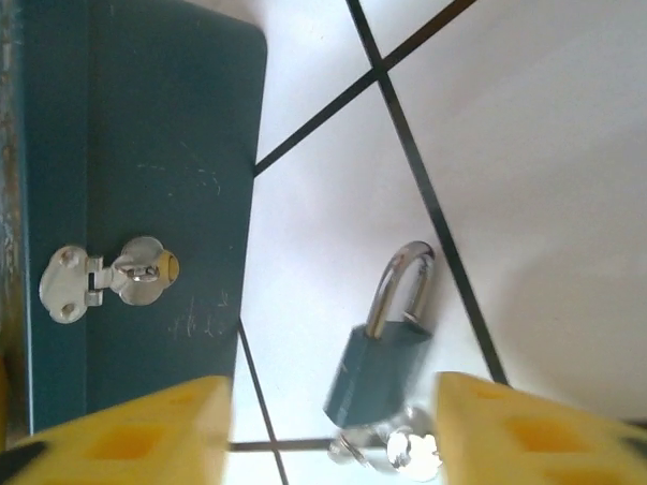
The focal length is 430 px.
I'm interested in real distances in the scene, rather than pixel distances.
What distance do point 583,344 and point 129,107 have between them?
13.1cm

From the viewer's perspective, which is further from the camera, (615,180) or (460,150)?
(460,150)

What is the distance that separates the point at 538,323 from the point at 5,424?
0.155 metres

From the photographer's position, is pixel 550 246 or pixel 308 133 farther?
pixel 308 133

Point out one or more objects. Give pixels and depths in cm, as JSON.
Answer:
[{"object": "padlock", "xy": [379, 356], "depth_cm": 11.1}, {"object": "silvery latch", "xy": [106, 280], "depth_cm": 12.7}, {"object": "dark blue box", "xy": [142, 140], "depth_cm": 12.7}, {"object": "small silvery key", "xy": [408, 451], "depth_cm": 12.2}]

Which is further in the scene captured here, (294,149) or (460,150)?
(294,149)

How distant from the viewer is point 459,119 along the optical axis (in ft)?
0.338

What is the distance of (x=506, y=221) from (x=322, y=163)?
0.061m

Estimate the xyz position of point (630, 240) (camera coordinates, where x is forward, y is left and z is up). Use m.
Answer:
(0.082, -0.060, 0.000)

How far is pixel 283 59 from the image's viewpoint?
0.469ft

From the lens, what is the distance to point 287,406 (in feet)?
0.520

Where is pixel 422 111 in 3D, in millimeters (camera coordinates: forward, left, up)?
(110, -26, 34)

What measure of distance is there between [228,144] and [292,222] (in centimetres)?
3.6

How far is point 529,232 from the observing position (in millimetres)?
95

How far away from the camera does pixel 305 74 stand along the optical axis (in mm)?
137

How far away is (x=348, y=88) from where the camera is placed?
126mm

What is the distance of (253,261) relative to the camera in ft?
0.539

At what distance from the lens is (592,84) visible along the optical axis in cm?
8.4
